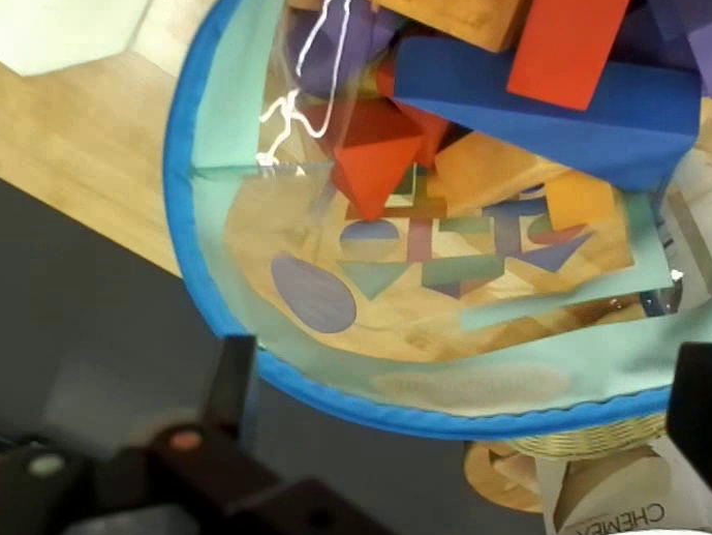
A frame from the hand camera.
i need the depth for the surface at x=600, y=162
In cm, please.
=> ~39.6cm
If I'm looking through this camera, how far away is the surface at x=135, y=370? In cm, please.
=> ~237.5cm
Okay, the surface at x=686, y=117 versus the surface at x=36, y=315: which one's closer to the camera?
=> the surface at x=686, y=117
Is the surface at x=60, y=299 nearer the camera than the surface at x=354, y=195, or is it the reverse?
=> the surface at x=354, y=195
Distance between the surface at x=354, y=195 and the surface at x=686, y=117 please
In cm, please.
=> ~17.4cm
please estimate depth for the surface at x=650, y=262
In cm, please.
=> ~41.6cm
